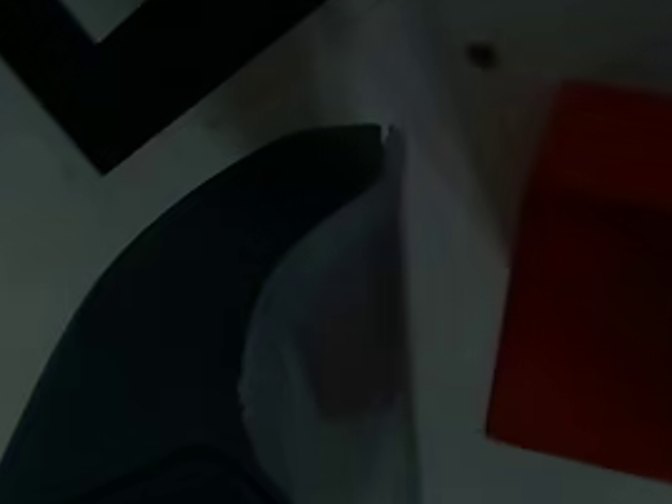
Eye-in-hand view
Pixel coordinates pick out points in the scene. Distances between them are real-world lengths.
The spot at <630, 495> and the spot at <71, 181> sit about 11.9 cm from each other.
The spot at <121, 216> and the spot at <144, 174> sit about 1.1 cm from each other.
A straight line from the spot at <111, 18> to the spot at <603, 66> would be 8.1 cm long.
From the lens, the spot at <121, 216> is about 18.5 cm away.
